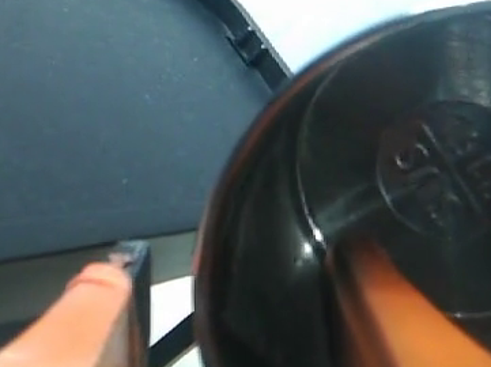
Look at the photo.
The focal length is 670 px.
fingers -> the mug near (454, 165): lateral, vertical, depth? 40 millimetres right, 17 millimetres up, 15 millimetres forward
